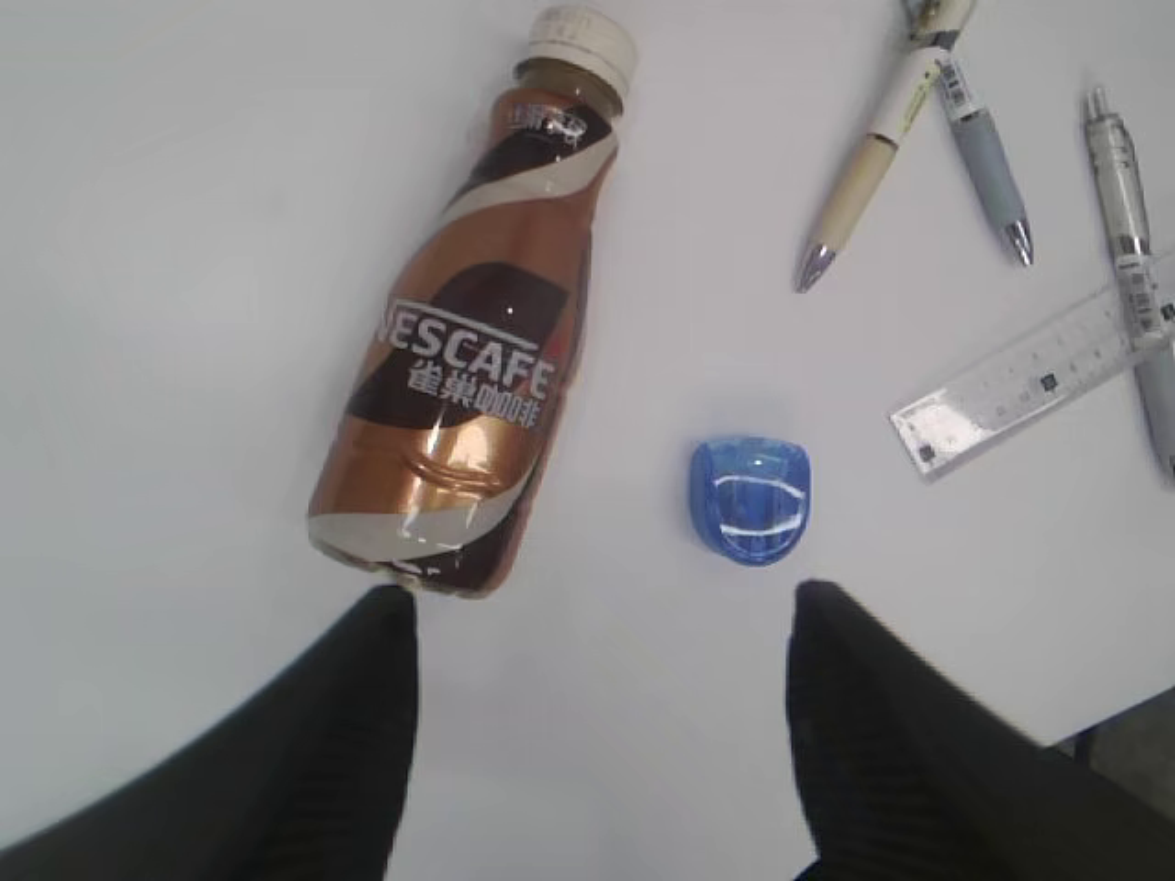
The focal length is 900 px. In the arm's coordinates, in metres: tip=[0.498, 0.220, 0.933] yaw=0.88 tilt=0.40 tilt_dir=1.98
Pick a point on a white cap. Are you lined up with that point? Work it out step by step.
White cap: pixel (577, 35)
Going straight down, the gripper lands at: (513, 523)
Offset right in the picture ~ 0.018 m
Offset up in the picture ~ 0.132 m
Picture right, in the arm's axes = (cos(yaw), sin(yaw)) = (cos(0.88), sin(0.88)) = (0.637, 0.771)
Picture up, in the arm's axes = (-sin(yaw), cos(yaw)) = (-0.771, 0.637)
Move = offset right * picture right + offset up * picture up = 0.018 * (0.637, 0.771) + 0.132 * (-0.771, 0.637) = (-0.090, 0.098) m
Target = tip + move = (0.498, 0.220) + (-0.090, 0.098) = (0.408, 0.318) m
Length of the move = sqrt((-0.090)**2 + 0.098**2) = 0.133 m
Lined up (within 0.02 m)? 0.133 >= 0.02, so no
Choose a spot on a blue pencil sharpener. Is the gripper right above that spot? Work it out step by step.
Blue pencil sharpener: pixel (748, 481)
Going straight down, the gripper lands at: (513, 523)
Offset right in the picture ~ 0.077 m
Offset up in the picture ~ 0.007 m
Picture right, in the arm's axes = (cos(yaw), sin(yaw)) = (cos(0.88), sin(0.88)) = (0.637, 0.771)
Picture up, in the arm's axes = (-sin(yaw), cos(yaw)) = (-0.771, 0.637)
Move = offset right * picture right + offset up * picture up = 0.077 * (0.637, 0.771) + 0.007 * (-0.771, 0.637) = (0.044, 0.064) m
Target = tip + move = (0.498, 0.220) + (0.044, 0.064) = (0.542, 0.284) m
Length of the move = sqrt(0.044**2 + 0.064**2) = 0.078 m
Lined up (within 0.02 m)? 0.078 >= 0.02, so no
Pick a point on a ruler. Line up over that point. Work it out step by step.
Ruler: pixel (1084, 347)
Going straight down, the gripper lands at: (513, 523)
Offset right in the picture ~ 0.207 m
Offset up in the picture ~ 0.052 m
Picture right, in the arm's axes = (cos(yaw), sin(yaw)) = (cos(0.88), sin(0.88)) = (0.637, 0.771)
Picture up, in the arm's axes = (-sin(yaw), cos(yaw)) = (-0.771, 0.637)
Move = offset right * picture right + offset up * picture up = 0.207 * (0.637, 0.771) + 0.052 * (-0.771, 0.637) = (0.092, 0.193) m
Target = tip + move = (0.498, 0.220) + (0.092, 0.193) = (0.590, 0.413) m
Length of the move = sqrt(0.092**2 + 0.193**2) = 0.214 m
Lined up before the move (within 0.02 m)? 0.214 >= 0.02, so no
